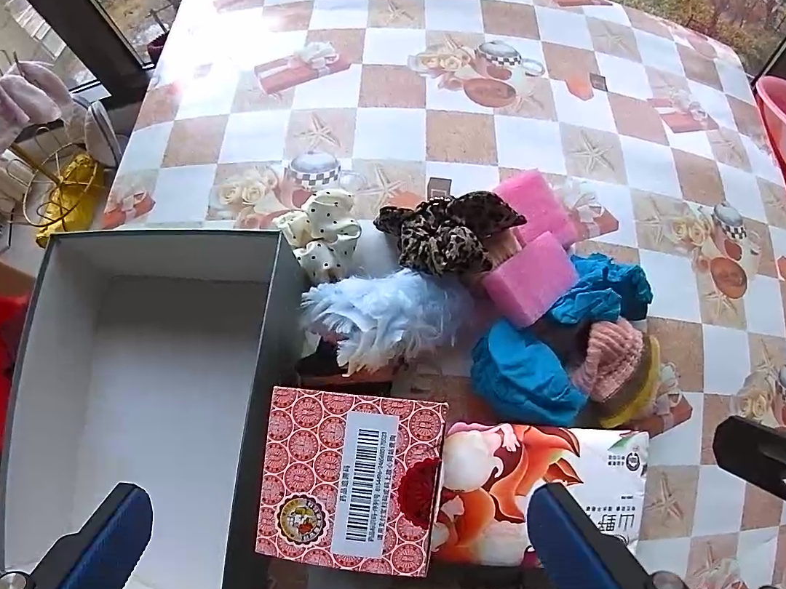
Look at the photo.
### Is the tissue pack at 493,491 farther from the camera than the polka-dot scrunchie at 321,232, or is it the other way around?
the polka-dot scrunchie

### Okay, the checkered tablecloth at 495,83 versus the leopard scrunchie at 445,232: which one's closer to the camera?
the leopard scrunchie

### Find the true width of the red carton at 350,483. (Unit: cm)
around 7.5 cm

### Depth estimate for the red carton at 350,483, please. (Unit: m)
around 0.182 m

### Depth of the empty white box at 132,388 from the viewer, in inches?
around 14.2 in

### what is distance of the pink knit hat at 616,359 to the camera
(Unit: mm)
around 268 mm

